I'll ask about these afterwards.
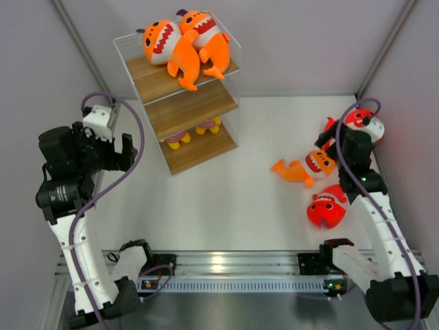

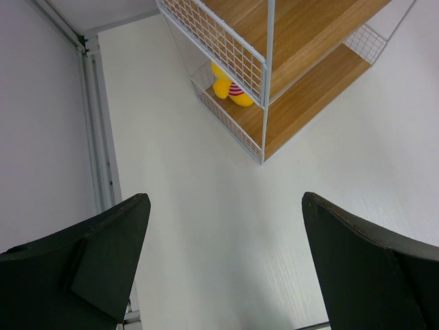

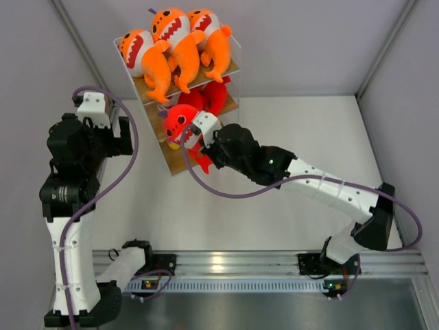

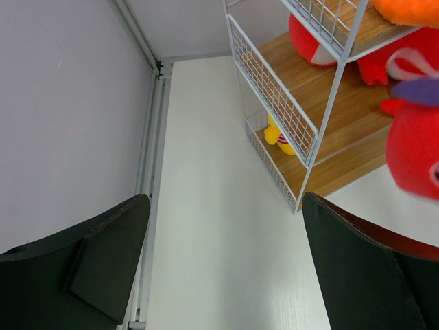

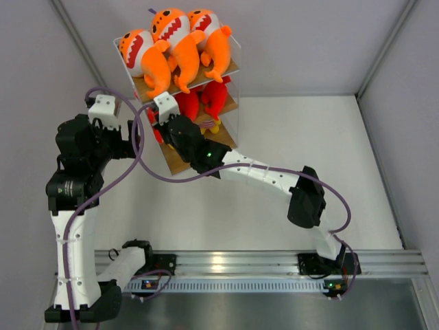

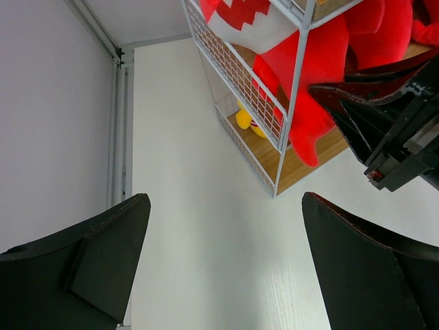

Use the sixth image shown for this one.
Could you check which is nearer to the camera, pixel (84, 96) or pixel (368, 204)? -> The closer one is pixel (368, 204).
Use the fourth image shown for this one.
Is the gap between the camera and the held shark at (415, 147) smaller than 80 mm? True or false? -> false
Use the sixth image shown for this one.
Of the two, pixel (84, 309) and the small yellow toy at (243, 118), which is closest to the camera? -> It's pixel (84, 309).
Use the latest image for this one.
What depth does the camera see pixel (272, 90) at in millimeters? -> About 241 mm from the camera.
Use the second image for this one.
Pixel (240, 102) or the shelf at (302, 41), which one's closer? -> the shelf at (302, 41)
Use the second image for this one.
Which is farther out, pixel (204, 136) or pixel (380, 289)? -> I'd go with pixel (204, 136).
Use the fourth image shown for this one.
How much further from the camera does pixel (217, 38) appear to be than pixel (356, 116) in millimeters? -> Something like 371 mm.
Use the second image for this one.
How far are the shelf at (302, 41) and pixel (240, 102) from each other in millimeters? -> They're about 240 mm apart.
